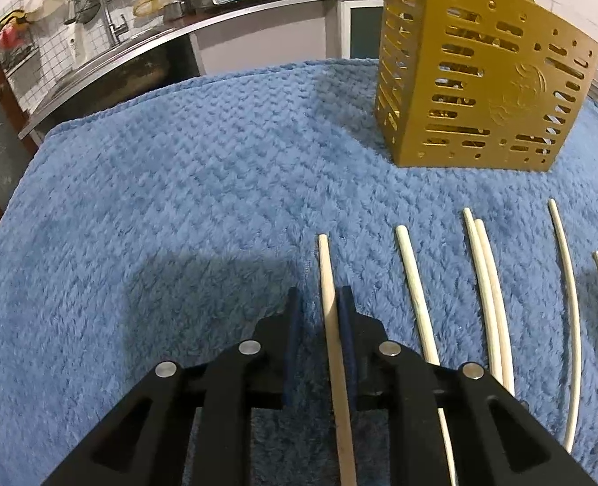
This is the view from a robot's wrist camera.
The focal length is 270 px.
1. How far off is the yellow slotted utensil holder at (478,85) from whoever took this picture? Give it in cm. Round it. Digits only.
11
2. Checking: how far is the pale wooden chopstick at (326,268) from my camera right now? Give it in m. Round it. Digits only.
0.13
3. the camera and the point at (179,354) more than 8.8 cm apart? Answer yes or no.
Yes
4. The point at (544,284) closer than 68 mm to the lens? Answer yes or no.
No
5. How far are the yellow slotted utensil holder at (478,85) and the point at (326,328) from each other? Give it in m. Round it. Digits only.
0.15
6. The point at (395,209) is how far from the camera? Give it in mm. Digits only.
149
